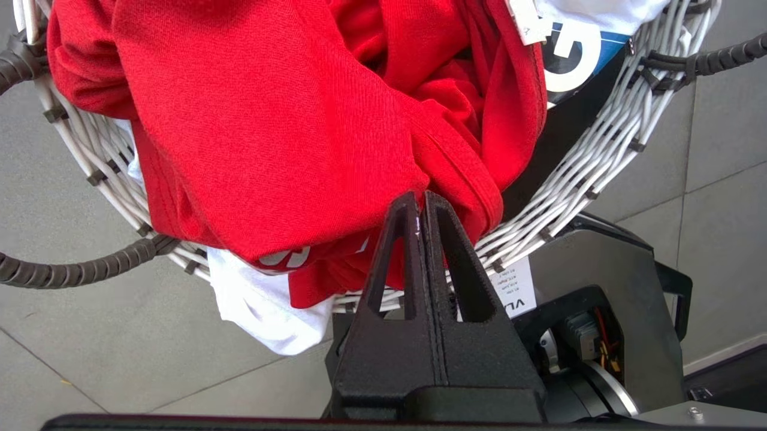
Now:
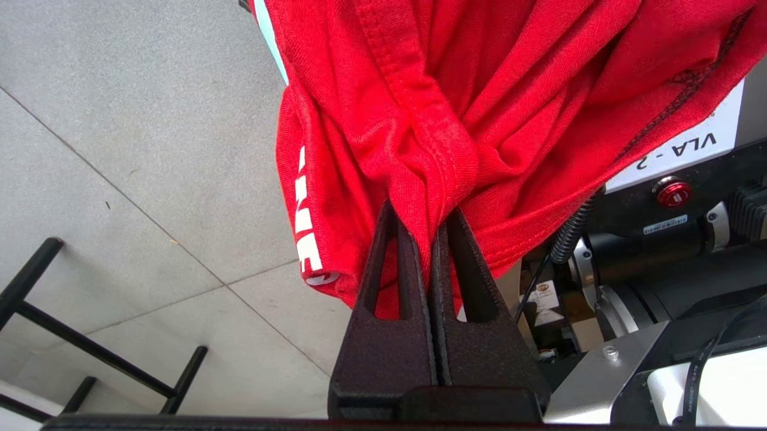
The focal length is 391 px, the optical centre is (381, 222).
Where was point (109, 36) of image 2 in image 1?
[31, 198]
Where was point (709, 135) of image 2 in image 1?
[519, 300]
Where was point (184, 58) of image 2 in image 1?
[106, 215]
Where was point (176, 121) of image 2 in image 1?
hidden
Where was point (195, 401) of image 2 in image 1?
out of view
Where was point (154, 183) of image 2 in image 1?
[54, 325]
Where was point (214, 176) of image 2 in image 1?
[122, 315]
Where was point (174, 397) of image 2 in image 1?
out of view
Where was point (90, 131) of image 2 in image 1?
out of view
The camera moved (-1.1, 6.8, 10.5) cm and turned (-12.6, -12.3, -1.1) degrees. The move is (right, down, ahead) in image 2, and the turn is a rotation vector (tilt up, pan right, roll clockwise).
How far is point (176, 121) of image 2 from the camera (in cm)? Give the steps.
In image 1: hidden, so can't triangulate
Depth by eye ≈ 55.3 cm
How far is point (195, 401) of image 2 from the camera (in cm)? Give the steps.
In image 1: out of view, so can't triangulate
Depth by eye ≈ 115.9 cm
